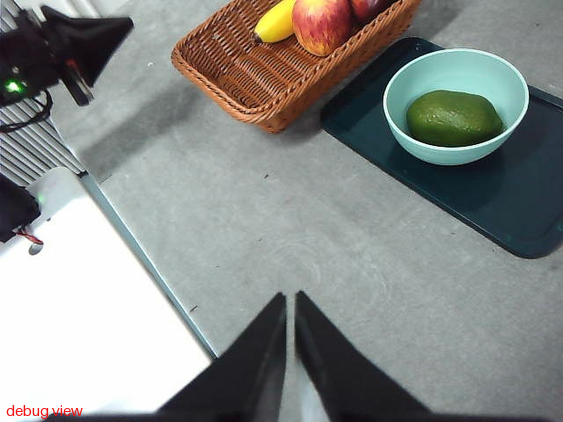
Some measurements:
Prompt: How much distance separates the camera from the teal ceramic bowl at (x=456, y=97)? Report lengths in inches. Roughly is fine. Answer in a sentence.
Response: That's 14 inches.

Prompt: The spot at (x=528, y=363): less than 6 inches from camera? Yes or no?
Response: no

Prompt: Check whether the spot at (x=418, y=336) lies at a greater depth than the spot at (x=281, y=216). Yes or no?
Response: no

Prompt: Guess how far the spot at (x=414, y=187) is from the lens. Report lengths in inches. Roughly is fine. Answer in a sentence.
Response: It's about 15 inches away.

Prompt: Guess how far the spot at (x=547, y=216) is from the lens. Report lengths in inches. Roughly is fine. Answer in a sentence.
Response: I'd say 13 inches.

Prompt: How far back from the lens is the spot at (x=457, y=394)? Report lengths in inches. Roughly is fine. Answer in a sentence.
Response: The spot at (x=457, y=394) sits about 12 inches away.

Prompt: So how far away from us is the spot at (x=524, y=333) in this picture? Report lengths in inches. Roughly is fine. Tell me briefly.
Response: Approximately 12 inches.

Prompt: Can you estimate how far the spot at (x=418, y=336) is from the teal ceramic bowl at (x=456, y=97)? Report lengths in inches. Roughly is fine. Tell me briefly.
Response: Approximately 8 inches.

